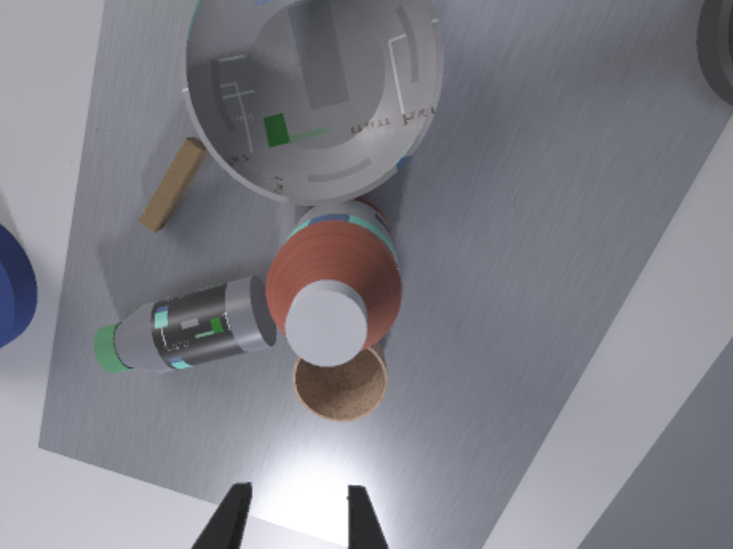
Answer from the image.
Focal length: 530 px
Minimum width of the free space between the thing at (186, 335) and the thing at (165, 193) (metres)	0.04 meters
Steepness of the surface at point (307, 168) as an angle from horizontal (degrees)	39 degrees
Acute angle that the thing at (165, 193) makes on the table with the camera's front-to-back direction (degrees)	36 degrees
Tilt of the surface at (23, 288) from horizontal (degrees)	90 degrees
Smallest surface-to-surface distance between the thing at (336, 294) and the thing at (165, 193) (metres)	0.07 meters
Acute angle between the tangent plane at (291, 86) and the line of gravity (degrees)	90 degrees
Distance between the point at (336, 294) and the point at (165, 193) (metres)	0.16 meters
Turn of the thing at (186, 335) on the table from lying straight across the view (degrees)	15 degrees
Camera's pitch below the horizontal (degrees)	74 degrees
